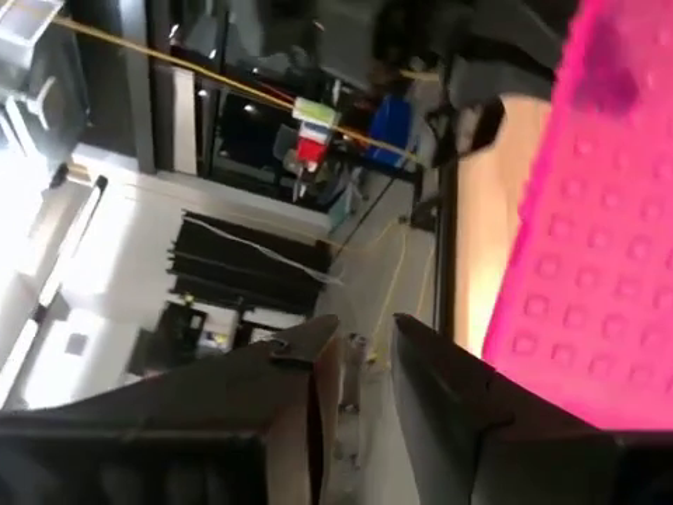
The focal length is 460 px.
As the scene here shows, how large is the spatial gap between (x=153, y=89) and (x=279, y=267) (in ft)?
6.802

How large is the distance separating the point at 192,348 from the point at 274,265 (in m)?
1.538

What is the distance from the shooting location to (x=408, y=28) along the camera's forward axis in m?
0.241

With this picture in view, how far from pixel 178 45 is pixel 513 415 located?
437.0cm

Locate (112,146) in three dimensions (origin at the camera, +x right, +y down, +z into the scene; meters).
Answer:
(-2.207, -1.043, 4.379)

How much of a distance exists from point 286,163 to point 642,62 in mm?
4691

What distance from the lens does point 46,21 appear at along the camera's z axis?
286.8 cm

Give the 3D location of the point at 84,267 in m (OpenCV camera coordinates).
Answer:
(-2.307, 0.135, 4.047)

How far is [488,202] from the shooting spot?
520mm

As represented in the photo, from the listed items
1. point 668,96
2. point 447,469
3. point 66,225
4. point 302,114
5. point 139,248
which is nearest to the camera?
point 447,469

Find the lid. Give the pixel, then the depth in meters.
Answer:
(652, 240), 0.158 meters

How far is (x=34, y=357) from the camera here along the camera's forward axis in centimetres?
368.0

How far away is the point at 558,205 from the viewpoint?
0.155 meters

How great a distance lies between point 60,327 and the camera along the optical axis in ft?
12.536

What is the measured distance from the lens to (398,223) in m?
3.432

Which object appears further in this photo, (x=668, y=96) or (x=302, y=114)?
(x=302, y=114)

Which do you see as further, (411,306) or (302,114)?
(411,306)

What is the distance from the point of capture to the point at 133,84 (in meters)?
3.969
